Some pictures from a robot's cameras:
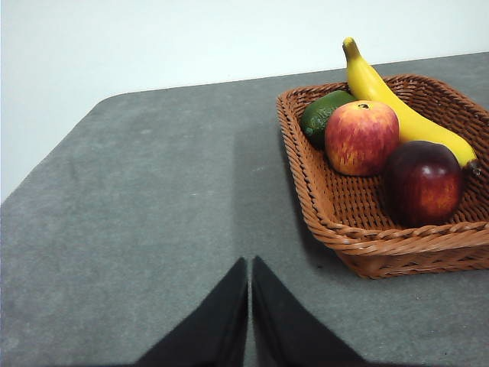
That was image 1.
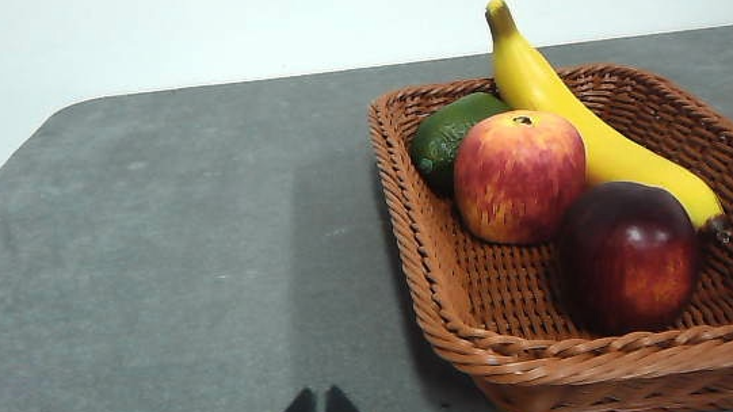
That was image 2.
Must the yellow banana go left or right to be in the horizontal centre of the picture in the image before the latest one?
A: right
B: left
B
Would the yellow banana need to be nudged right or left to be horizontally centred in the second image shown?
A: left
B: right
A
